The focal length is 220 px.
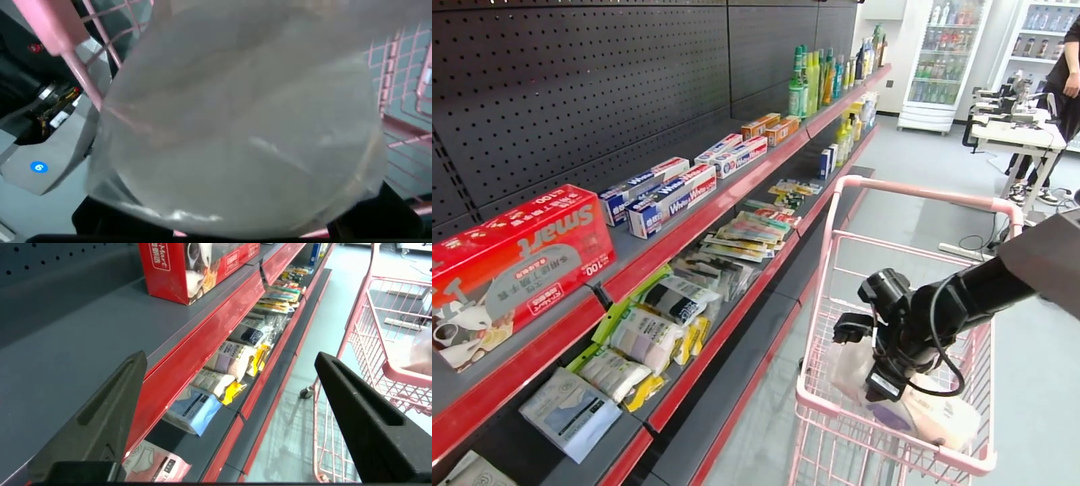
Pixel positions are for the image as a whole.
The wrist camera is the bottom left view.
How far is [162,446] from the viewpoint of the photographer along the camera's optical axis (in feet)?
1.943

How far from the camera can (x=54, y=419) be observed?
16.7cm

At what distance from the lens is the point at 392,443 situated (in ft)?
0.245

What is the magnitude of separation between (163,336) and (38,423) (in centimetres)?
12.5

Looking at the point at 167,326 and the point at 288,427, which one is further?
the point at 288,427

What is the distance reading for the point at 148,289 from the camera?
0.955 ft

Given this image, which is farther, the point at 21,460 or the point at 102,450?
the point at 21,460

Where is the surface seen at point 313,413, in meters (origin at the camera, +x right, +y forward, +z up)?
(0.517, 1.166, -0.236)

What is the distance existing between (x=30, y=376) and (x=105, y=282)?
0.207m

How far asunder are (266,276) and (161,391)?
0.983 ft

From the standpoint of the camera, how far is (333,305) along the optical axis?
2.150 metres

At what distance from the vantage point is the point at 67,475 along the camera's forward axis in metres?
0.063

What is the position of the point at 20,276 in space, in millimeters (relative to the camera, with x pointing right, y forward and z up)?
(-311, 358, 150)

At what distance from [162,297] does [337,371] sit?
9.32 inches

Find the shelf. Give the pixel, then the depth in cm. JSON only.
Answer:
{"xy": [202, 330], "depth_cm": 24.8}

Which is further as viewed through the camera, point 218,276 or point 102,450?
point 218,276

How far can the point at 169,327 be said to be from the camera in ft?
0.789

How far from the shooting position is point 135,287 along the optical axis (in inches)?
12.71
